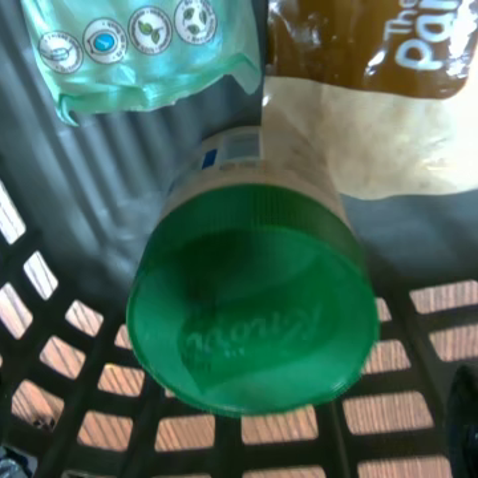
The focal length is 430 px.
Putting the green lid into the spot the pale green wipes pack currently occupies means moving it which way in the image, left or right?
Left.

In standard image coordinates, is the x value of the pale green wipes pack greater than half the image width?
No.

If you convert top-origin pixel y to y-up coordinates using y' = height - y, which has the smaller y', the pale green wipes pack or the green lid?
The green lid.

